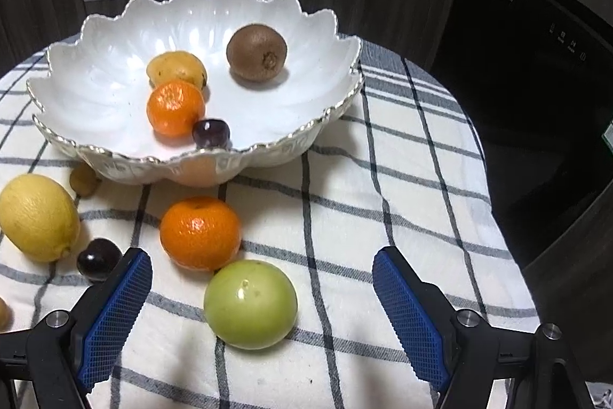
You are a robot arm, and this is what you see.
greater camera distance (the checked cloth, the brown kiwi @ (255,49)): The brown kiwi.
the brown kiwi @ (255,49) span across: 0.06 m.
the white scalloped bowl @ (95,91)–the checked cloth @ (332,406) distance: 0.33 m.
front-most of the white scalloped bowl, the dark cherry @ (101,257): The dark cherry.
